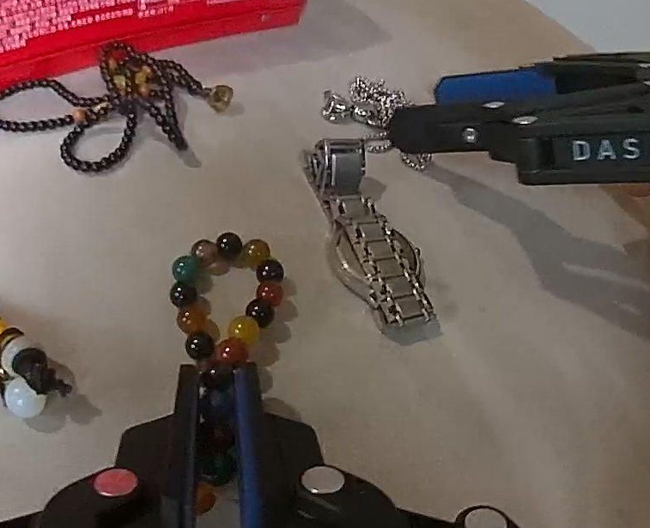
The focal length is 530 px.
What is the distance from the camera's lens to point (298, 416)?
0.13 meters

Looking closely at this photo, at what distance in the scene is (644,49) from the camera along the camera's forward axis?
815 mm

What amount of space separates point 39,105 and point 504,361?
196 mm

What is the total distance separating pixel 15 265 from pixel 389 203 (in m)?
0.13

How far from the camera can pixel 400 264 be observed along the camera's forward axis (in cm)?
16.7

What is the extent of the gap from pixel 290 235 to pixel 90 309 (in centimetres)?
6.8

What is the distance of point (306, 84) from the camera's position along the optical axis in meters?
0.23

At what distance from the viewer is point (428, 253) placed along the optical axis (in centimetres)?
18.4

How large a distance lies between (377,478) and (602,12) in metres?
1.06

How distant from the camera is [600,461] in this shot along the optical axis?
0.15 meters

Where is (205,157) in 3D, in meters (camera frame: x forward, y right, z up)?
(0.183, -0.042, 0.038)

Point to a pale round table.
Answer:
[517,21]

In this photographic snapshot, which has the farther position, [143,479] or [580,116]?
[580,116]

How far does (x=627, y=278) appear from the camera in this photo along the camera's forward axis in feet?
0.70

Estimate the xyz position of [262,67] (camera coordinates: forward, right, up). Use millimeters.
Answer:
(231, -27, 91)

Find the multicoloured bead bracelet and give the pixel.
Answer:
(225, 295)

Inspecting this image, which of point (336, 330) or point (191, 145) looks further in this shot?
point (191, 145)

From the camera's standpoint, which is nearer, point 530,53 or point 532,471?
point 532,471

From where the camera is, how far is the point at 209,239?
16.2 centimetres
